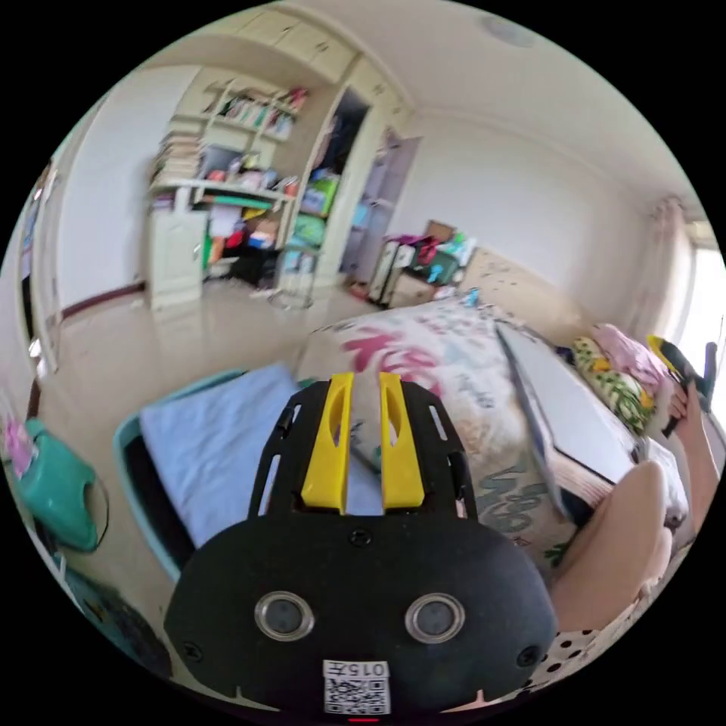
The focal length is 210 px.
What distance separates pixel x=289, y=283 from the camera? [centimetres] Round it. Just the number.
312
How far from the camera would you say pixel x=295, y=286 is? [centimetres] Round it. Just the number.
323
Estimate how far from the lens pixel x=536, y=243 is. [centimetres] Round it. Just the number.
248
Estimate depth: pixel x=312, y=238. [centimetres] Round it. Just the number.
302
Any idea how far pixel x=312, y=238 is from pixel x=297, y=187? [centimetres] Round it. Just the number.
91
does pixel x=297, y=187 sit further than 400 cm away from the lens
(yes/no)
no
